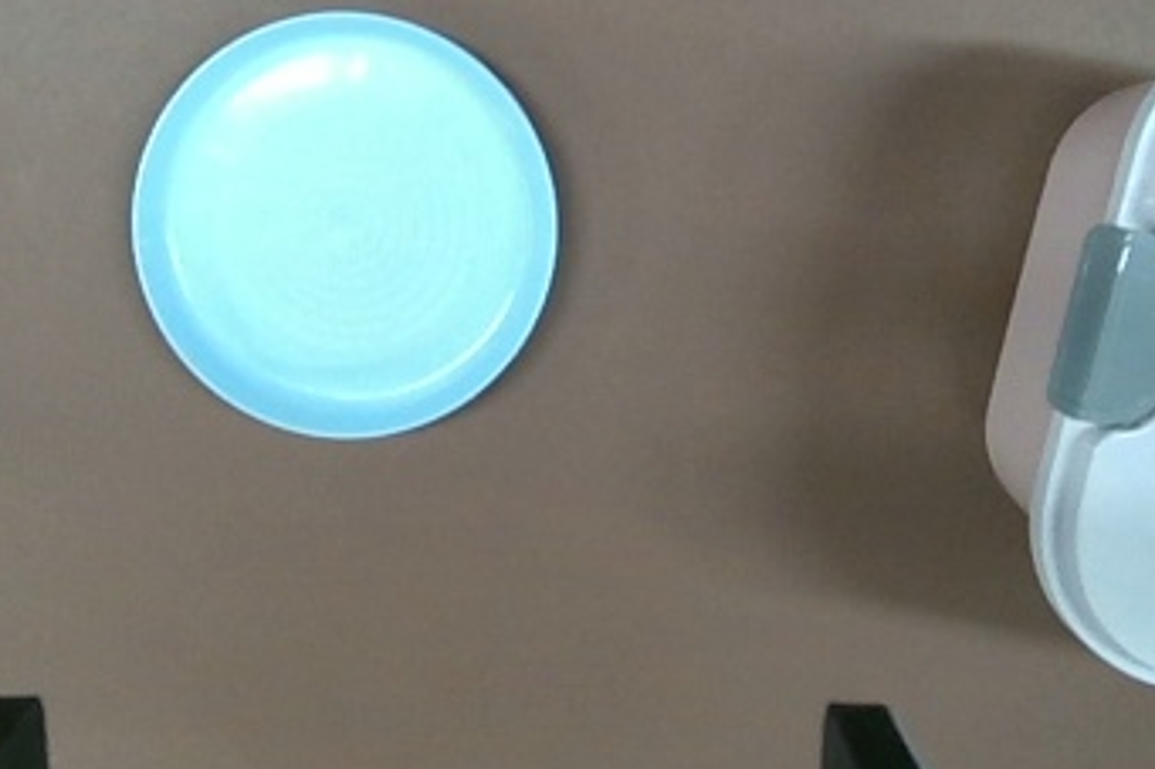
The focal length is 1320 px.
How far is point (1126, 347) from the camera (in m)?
0.427
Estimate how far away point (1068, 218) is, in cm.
50.7
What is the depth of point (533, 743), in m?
0.615
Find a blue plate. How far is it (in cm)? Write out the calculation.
Location: (343, 225)
Endpoints: (133, 225), (560, 225)
Size in pixels = 560 - 133 = 427 px
Physical size ≈ 18.7 cm
Distance = focal length * physical size / size in pixels = 1320 * 18.7 / 427 = 57.8 cm
